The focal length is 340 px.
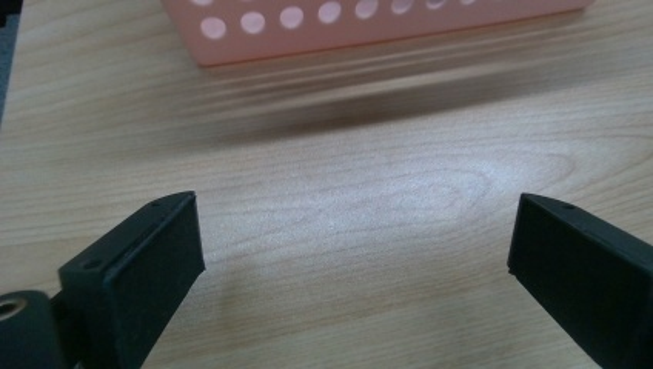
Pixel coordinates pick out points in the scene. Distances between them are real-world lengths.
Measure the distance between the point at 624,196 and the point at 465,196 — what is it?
0.212 feet

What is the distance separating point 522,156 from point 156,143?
0.154 metres

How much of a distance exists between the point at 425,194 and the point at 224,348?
3.63 inches

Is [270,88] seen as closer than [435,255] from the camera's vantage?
No

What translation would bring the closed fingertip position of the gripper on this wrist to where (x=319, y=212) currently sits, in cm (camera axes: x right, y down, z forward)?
(-1.2, 0.3, 1.6)

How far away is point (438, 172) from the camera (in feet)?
0.446

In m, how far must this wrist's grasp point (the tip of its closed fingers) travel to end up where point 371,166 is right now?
0.029

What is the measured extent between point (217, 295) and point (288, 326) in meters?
0.027

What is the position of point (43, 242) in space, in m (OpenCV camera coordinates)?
(-0.105, 0.021, 0.123)

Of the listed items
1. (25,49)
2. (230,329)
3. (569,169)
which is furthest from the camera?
(25,49)

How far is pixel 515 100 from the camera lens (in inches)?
5.88

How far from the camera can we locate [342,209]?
0.130 metres

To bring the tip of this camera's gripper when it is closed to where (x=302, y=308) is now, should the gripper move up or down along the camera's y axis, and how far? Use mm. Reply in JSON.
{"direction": "down", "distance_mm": 36}

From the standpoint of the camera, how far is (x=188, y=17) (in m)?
0.123

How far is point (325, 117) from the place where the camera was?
0.145m

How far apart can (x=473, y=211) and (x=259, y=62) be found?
11.5 cm

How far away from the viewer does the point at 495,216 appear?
0.130 metres

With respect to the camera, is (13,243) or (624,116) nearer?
(13,243)

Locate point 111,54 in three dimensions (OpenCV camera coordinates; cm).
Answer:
(-10.3, -6.2, 15.8)

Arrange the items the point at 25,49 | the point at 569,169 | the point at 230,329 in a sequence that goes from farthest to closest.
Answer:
the point at 25,49 > the point at 569,169 > the point at 230,329

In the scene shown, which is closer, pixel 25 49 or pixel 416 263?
pixel 416 263

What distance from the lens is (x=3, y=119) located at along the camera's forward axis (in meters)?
0.144

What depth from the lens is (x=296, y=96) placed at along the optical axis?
0.149 meters

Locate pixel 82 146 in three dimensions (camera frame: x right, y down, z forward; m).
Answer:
(-0.102, -0.016, 0.139)

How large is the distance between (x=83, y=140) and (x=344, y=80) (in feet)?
0.378

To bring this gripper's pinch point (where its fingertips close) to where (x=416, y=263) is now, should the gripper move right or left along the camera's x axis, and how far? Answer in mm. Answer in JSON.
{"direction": "right", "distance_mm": 23}

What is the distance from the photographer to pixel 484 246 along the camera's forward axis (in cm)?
12.5
